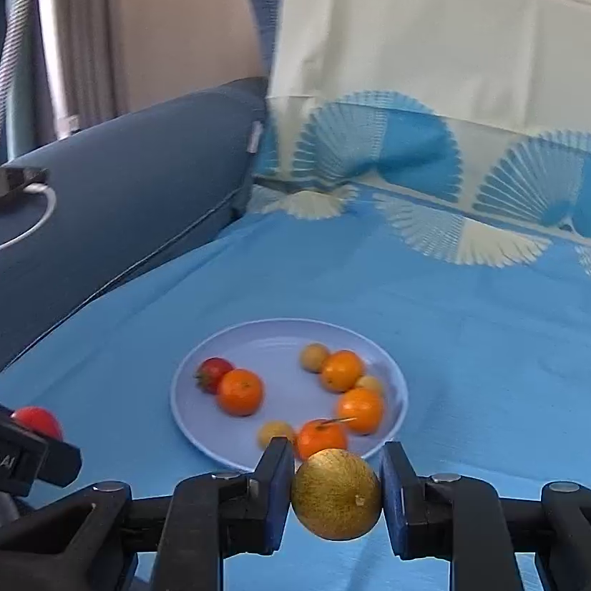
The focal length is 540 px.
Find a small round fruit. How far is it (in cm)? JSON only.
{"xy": [337, 501], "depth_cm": 12.3}
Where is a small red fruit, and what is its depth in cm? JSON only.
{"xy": [209, 372], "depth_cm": 44.7}
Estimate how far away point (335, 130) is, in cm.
76.4
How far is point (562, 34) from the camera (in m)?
0.624
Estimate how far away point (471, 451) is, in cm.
42.1
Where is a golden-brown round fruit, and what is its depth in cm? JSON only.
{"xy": [313, 355], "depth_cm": 48.6}
